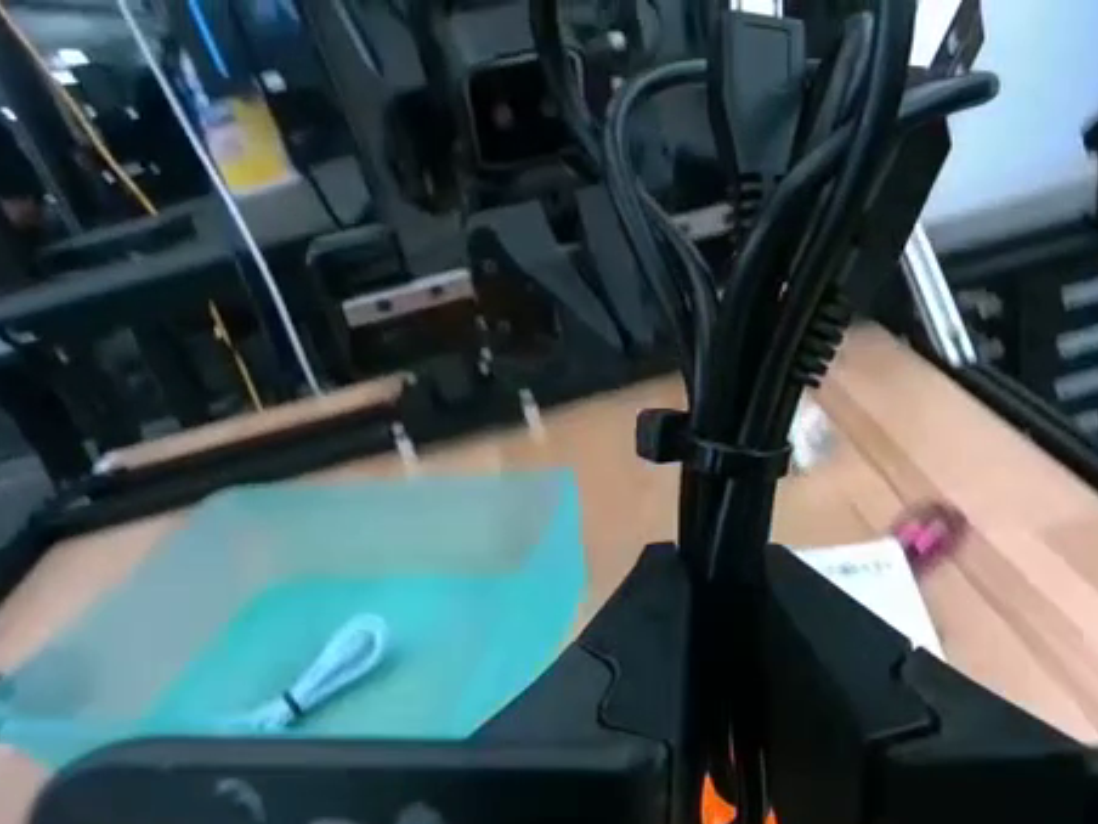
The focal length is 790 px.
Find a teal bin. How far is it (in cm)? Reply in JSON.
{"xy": [448, 555], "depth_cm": 48.1}
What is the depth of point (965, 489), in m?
0.45
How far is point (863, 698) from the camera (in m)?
0.06
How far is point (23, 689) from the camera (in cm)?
37.1
